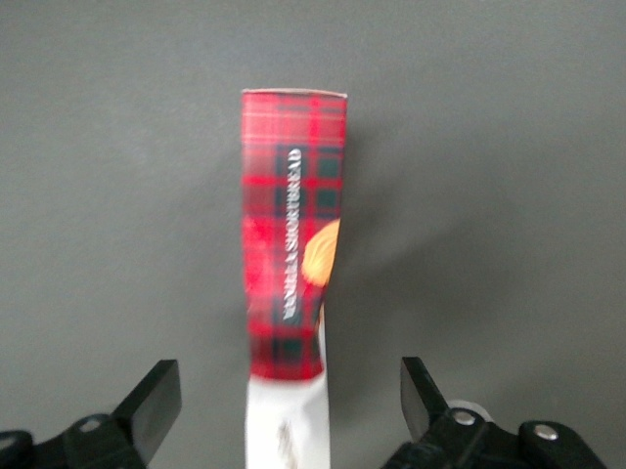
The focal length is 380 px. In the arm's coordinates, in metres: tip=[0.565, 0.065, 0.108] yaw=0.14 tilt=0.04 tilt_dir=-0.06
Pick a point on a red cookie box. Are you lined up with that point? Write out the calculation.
Red cookie box: at (293, 234)
Going straight down, the gripper lands at: (287, 358)
Error right in the picture: about 0.004 m
Error up in the picture: about 0.055 m
Picture right, in the arm's axes = (cos(yaw), sin(yaw)) = (cos(0.14), sin(0.14)) = (0.990, 0.140)
Picture up, in the arm's axes = (-sin(yaw), cos(yaw)) = (-0.140, 0.990)
Move = error right * picture right + error up * picture up = 0.004 * (0.990, 0.140) + 0.055 * (-0.140, 0.990) = (-0.004, 0.055) m
Target = tip + move = (0.565, 0.065) + (-0.004, 0.055) = (0.561, 0.120) m
Distance to move = sqrt((-0.004)^2 + 0.055^2) = 0.055 m
Lined up (within 0.02 m)? 0.055 >= 0.02, so no
